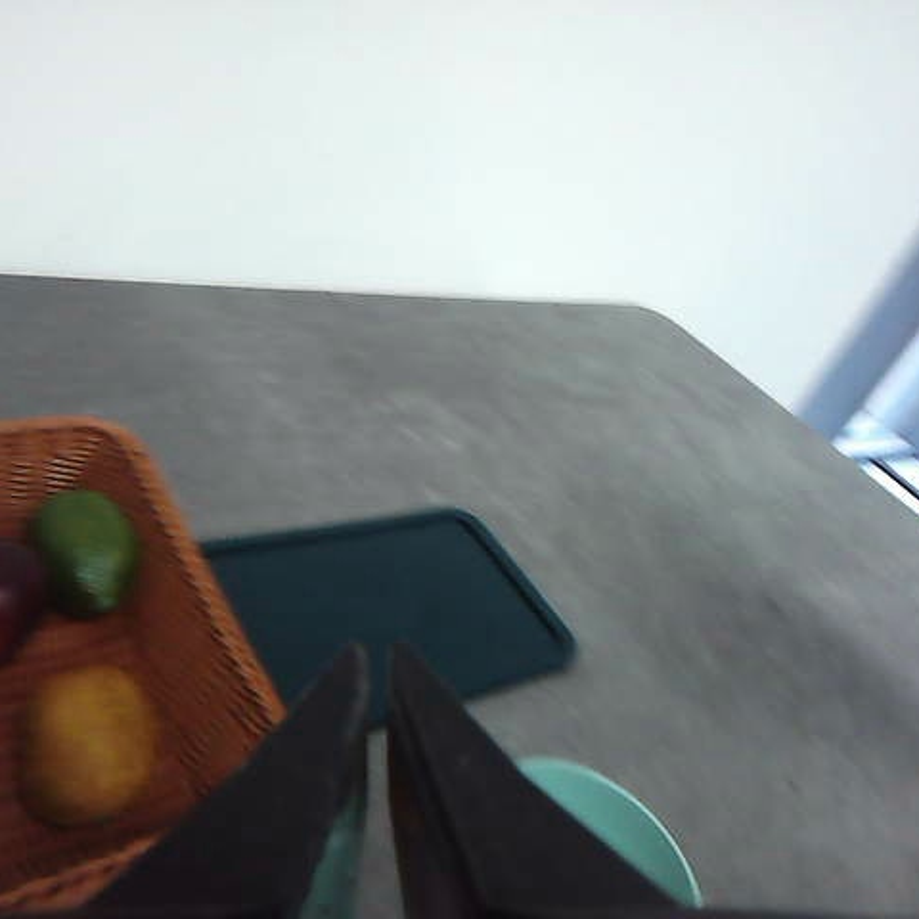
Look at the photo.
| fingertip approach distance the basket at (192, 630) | 29 cm. |
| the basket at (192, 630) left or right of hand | Left. |
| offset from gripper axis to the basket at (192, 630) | Left by 10 cm / down by 17 cm. |
